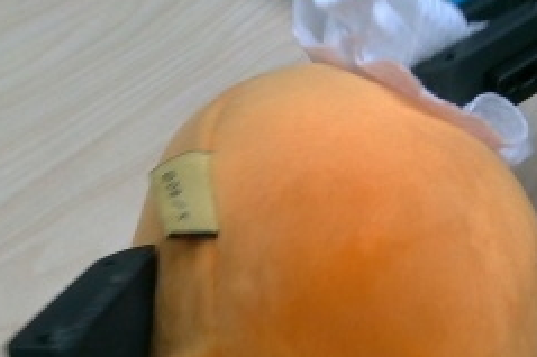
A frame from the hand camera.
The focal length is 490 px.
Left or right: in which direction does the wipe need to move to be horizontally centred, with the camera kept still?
left

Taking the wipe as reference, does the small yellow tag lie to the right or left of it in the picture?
left

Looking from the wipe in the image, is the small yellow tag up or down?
down

